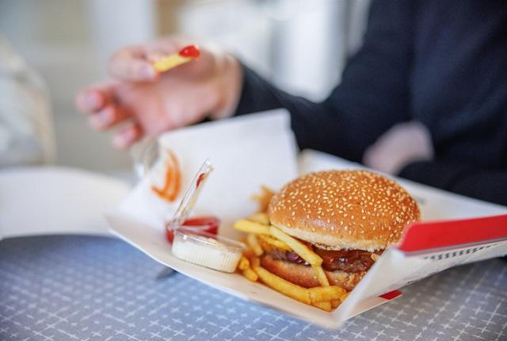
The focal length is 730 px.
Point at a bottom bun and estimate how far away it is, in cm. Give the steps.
Position in the image: (309, 273)
Edge pixels: (261, 265), (358, 281)
Size in the image = sqrt((358 - 261)^2 + (281 - 265)^2) = 98 px
Real size ≈ 6.9 cm
Depth = focal length * real size / size in the image = 730 * 6.9 / 98 = 51.4 cm
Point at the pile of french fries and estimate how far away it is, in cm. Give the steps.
Position in the image: (285, 243)
Edge pixels: (235, 223), (337, 306)
Size in the image = sqrt((337 - 235)^2 + (306 - 223)^2) = 132 px
Real size ≈ 9.3 cm
Depth = focal length * real size / size in the image = 730 * 9.3 / 132 = 51.4 cm
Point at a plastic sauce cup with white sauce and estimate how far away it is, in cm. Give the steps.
Position in the image: (207, 250)
Edge pixels: (173, 242), (240, 258)
Size in the image = sqrt((240 - 173)^2 + (258 - 242)^2) = 69 px
Real size ≈ 4.9 cm
Depth = focal length * real size / size in the image = 730 * 4.9 / 69 = 51.8 cm
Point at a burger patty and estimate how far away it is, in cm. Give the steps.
Position in the image: (332, 259)
Edge pixels: (269, 254), (373, 262)
Size in the image = sqrt((373 - 269)^2 + (262 - 254)^2) = 104 px
Real size ≈ 7.2 cm
Depth = focal length * real size / size in the image = 730 * 7.2 / 104 = 50.5 cm
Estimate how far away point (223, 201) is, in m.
0.620
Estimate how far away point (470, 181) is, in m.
0.634
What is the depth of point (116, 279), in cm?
56.2
